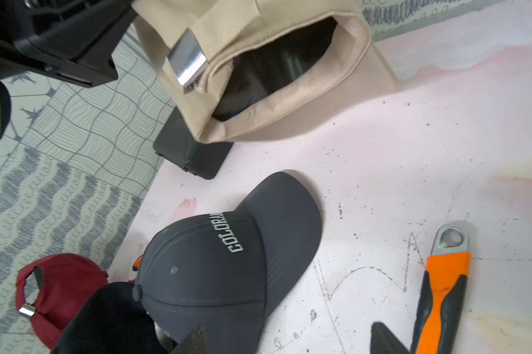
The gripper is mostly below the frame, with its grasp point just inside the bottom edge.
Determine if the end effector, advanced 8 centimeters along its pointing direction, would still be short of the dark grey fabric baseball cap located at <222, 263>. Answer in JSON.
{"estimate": true}
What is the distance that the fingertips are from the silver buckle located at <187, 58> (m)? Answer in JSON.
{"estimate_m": 0.136}
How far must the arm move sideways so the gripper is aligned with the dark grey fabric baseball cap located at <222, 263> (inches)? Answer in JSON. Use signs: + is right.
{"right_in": -2.6}
